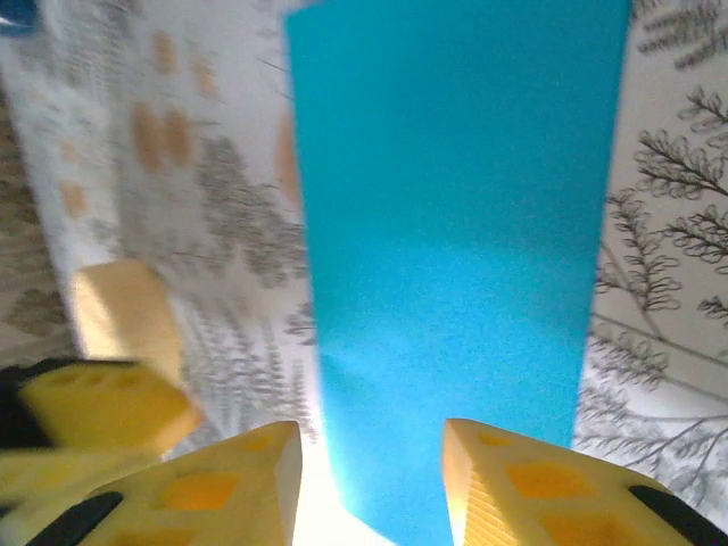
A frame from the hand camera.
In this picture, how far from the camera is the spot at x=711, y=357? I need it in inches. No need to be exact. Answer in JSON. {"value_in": 3}
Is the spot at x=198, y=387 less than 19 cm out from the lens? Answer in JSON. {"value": false}
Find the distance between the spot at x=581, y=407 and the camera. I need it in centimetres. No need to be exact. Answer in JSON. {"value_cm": 11}
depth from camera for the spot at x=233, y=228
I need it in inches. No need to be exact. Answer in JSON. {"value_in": 8}
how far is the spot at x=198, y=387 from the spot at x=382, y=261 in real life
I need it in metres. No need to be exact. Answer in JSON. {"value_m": 0.21}
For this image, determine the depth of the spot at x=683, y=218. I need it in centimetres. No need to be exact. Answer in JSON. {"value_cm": 9}
